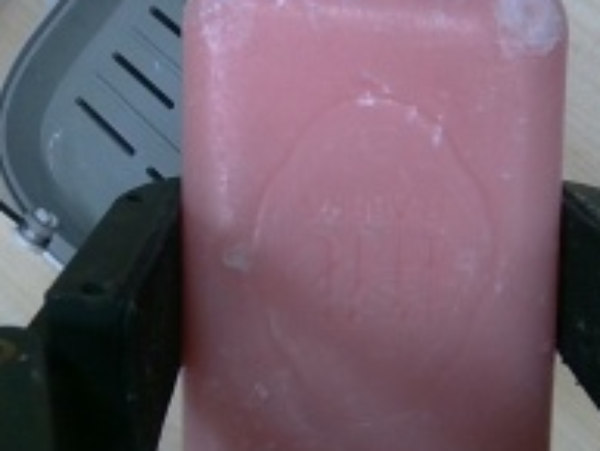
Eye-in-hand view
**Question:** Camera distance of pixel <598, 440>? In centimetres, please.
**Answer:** 20.9 centimetres

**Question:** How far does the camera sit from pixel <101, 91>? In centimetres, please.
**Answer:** 19.0 centimetres

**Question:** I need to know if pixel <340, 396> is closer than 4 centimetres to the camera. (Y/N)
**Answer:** N

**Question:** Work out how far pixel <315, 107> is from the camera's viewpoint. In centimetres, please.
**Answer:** 8.3 centimetres

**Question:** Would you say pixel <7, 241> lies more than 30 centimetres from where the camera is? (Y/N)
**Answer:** N

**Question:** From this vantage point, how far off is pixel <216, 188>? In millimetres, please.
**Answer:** 86 millimetres

